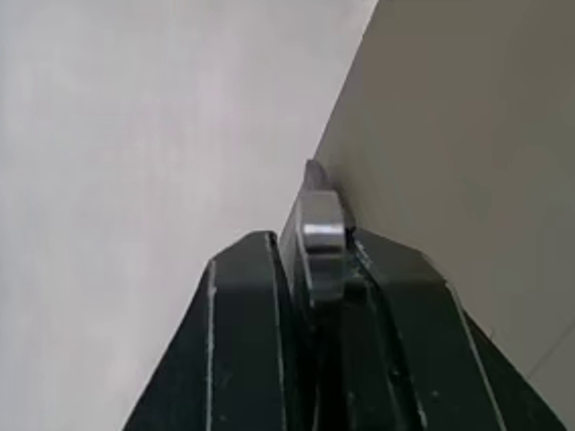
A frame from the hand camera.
Distance from camera: which is greater, pixel 351,302 or pixel 223,83?
Answer: pixel 223,83
Is pixel 329,288 or is pixel 148,126 the farther one from the camera?
Answer: pixel 148,126
how far away is pixel 351,302 from pixel 171,173
Report lengths in centimetres.
Answer: roughly 92.9cm
Tell me which of pixel 171,173 and pixel 298,266 sits nearer to the lens.
Answer: pixel 298,266
Need depth of pixel 391,403 from the camera. Report lengths in centimetres.
Answer: roughly 6.7cm
